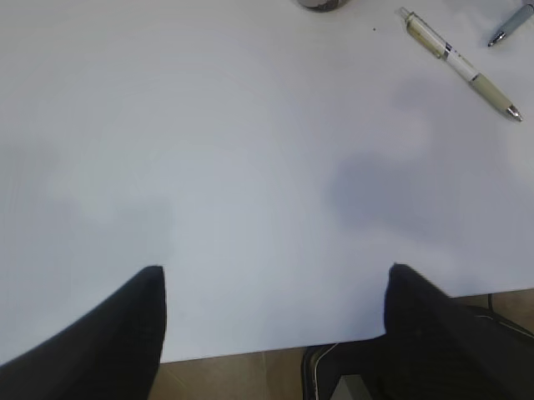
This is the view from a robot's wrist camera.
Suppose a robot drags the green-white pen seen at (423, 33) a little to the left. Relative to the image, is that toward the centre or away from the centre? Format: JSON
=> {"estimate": "toward the centre"}
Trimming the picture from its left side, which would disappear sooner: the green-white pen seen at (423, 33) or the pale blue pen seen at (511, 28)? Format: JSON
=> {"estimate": "the green-white pen"}
